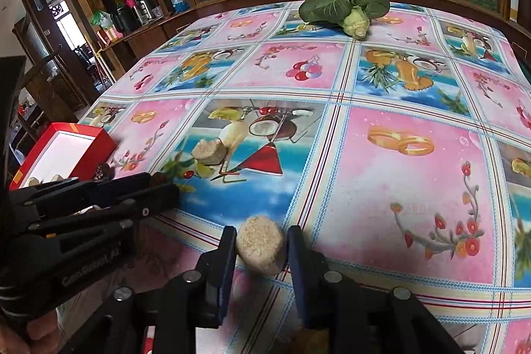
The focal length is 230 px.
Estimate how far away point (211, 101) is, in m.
0.237
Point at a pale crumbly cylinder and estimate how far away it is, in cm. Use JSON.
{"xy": [209, 153], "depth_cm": 16.8}
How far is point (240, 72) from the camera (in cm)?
26.5
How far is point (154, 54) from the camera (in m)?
0.425
